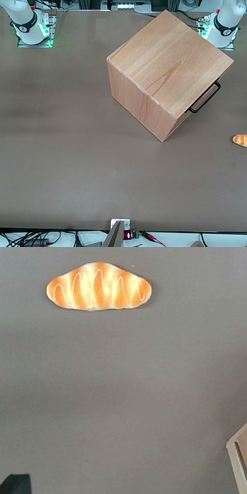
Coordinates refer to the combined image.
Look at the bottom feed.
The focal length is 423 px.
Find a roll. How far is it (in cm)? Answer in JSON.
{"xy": [98, 288], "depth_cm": 53.4}
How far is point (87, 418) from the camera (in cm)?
59.3
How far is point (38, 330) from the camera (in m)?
0.571
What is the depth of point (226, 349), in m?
0.580
